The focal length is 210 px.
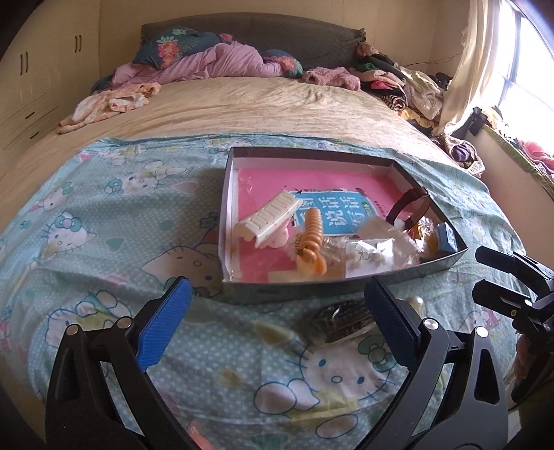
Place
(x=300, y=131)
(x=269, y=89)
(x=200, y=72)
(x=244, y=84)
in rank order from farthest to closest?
(x=200, y=72) → (x=244, y=84) → (x=269, y=89) → (x=300, y=131)

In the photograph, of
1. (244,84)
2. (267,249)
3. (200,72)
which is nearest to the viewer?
(267,249)

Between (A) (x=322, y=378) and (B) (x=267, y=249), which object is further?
(B) (x=267, y=249)

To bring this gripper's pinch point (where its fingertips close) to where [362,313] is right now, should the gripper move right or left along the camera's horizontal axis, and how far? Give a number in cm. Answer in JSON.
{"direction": "right", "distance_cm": 7.1}

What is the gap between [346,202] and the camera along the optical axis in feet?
0.941

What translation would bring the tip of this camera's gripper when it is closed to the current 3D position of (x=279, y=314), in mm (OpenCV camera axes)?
(3, 46, 42)

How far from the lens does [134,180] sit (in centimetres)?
27.8

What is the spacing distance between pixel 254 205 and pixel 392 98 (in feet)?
5.367

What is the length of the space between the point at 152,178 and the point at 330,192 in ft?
0.889

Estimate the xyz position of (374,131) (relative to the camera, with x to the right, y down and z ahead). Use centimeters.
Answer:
(32.4, -29.5, 60.9)

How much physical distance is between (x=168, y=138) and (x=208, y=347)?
1.339ft

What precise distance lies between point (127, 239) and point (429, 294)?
36.8cm

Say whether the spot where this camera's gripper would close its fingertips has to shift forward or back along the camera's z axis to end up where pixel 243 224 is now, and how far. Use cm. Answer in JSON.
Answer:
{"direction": "forward", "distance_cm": 5.9}

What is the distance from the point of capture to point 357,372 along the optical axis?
0.464ft

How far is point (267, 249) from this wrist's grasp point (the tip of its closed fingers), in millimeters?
90

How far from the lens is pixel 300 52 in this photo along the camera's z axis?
145.4cm

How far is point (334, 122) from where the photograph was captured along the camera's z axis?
0.588 m

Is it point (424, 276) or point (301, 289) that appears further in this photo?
point (424, 276)

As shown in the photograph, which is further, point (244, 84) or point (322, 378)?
point (244, 84)

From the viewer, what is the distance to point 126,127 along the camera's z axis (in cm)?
46.3

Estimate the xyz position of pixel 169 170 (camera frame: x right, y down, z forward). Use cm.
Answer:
(-16.8, -8.0, 29.9)

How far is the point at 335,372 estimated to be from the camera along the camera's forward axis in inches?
5.60

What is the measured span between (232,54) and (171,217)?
133.8 centimetres

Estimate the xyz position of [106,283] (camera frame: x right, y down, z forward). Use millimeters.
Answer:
(-162, 60, 150)

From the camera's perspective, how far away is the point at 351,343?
6.26 inches

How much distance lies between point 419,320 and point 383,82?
5.901 feet

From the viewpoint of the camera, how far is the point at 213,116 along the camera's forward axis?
0.510 metres
